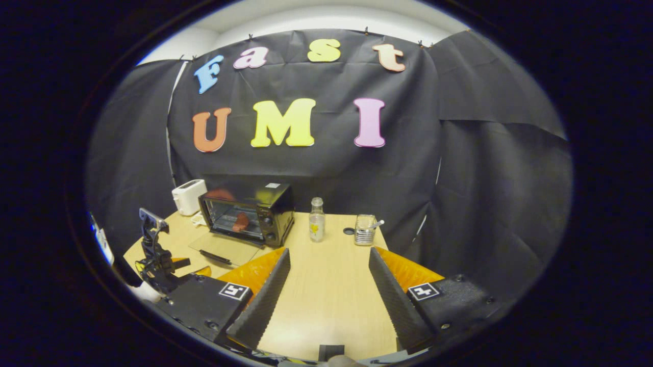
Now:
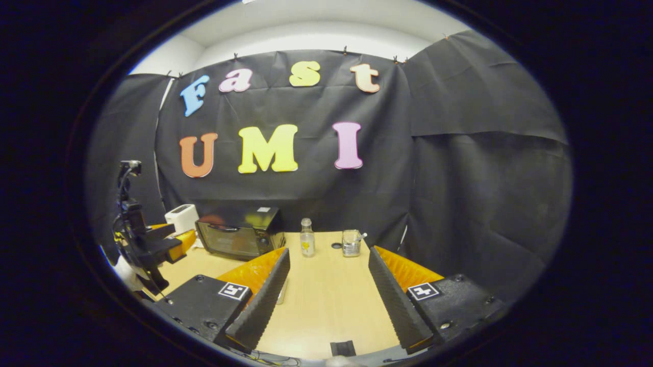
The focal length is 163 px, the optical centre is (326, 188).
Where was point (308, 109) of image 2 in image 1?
[327, 84]
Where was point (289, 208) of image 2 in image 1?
[301, 185]
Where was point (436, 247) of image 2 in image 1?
[454, 243]
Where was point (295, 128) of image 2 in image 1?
[313, 102]
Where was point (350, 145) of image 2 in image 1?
[372, 122]
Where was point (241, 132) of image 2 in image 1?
[255, 106]
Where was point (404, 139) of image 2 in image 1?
[431, 122]
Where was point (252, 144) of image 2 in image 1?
[266, 118]
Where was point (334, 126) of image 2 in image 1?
[356, 102]
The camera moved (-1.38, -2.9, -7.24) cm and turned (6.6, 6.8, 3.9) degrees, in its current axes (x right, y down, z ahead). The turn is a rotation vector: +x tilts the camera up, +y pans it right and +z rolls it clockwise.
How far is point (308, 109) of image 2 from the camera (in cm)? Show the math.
In image 1: (327, 84)
Lens distortion: too large to triangulate
Depth by eye ≈ 85.4 cm
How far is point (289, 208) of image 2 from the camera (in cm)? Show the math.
In image 1: (301, 185)
Lens distortion: small
With the camera's turn undone = (301, 185) rotated by (-6.6, -6.8, -3.9) degrees = (281, 206)
Shift in x = 281 - 289 = -8 px, too small to triangulate
Depth by eye ≈ 94.2 cm
